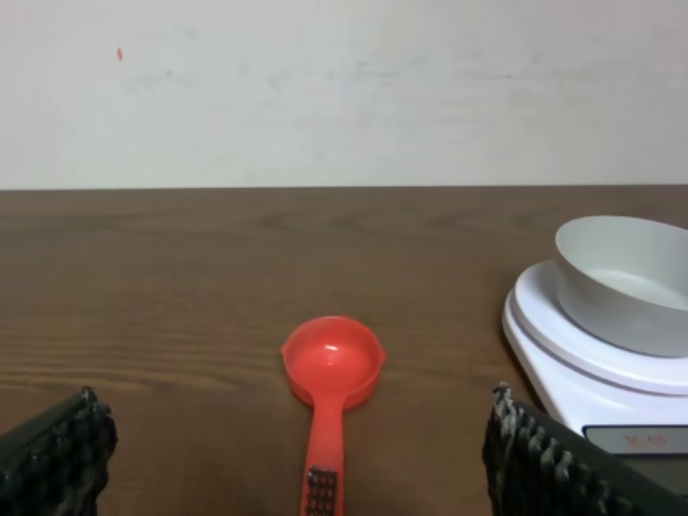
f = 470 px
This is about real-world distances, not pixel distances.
The vector from the point at column 202, row 493 to the point at column 371, row 297 has a length of eight inches.
Between the point at column 202, row 493 and the point at column 522, row 26, the more distant from the lens is the point at column 522, row 26.
The distance from the camera to the point at column 535, row 404 is twelve inches.
Looking at the point at column 555, row 277 and the point at column 268, row 263, the one further back is the point at column 268, row 263.
Taking the point at column 371, row 297 as the reference, the point at column 611, row 155 is farther away by nine inches.
